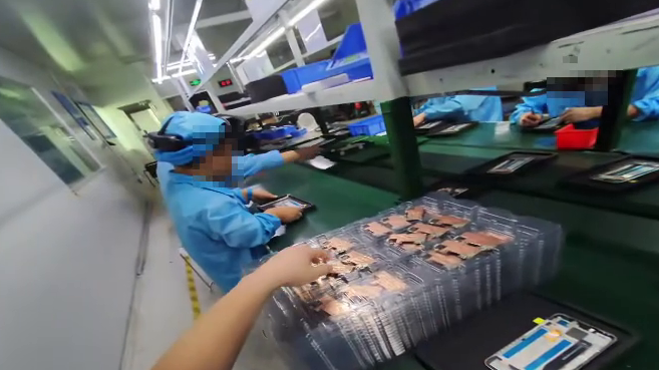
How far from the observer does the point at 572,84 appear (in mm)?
1351

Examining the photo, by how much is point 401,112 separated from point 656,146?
4.073 feet

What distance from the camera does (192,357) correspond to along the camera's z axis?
28.9 cm

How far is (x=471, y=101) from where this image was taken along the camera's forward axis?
199.1 centimetres

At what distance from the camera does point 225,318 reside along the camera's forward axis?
1.084ft

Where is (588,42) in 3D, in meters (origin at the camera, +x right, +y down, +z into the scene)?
(0.266, -0.188, 0.398)

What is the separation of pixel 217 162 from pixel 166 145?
0.148 m

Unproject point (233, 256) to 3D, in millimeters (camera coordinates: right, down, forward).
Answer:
(-321, 310, 1009)

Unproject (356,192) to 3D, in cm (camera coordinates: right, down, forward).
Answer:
(11.3, 4.7, 141.2)

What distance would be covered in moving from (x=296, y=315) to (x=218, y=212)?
56.0cm

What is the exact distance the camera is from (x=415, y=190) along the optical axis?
784 millimetres

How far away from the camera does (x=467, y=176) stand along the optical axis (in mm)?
1143

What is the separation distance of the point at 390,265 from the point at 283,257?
0.184 metres

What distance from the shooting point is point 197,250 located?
0.977 m

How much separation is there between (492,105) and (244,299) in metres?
2.141

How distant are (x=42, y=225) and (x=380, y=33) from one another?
7.062ft

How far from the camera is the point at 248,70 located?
3940mm

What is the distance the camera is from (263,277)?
0.397 m
